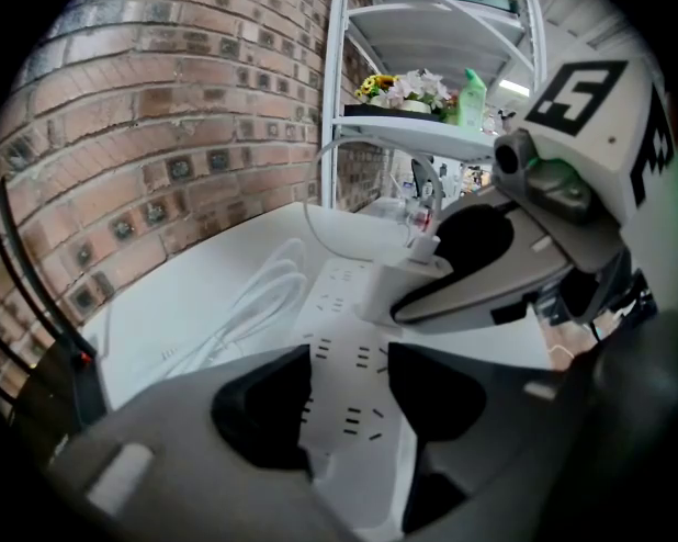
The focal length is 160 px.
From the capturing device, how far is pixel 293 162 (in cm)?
41.8

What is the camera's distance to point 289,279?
15.6 cm

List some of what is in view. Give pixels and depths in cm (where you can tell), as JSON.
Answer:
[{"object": "green bottle", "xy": [473, 96]}, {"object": "power strip", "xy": [338, 320], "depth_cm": 14.9}, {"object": "white shelf rack", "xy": [332, 117], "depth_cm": 38.7}]

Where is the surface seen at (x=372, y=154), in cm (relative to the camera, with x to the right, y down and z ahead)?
(20.5, -71.8, 87.0)

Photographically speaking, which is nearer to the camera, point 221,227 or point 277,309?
point 277,309

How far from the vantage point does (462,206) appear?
0.104 metres

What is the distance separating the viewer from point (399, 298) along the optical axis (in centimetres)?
10.8

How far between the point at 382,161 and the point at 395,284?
1315mm

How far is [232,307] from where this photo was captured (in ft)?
0.398

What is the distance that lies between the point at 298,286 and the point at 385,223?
296 mm

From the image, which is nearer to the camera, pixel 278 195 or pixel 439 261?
pixel 439 261

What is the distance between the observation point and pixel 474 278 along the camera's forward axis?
0.070 m

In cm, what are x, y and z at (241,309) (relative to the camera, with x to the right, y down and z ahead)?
(-8.1, 3.3, 12.5)

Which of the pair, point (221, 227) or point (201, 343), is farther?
point (221, 227)

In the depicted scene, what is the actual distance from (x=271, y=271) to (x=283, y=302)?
38 mm

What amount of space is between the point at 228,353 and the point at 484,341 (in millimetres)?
258

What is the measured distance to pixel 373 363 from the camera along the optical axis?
125 mm

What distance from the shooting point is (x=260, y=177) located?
0.349 m
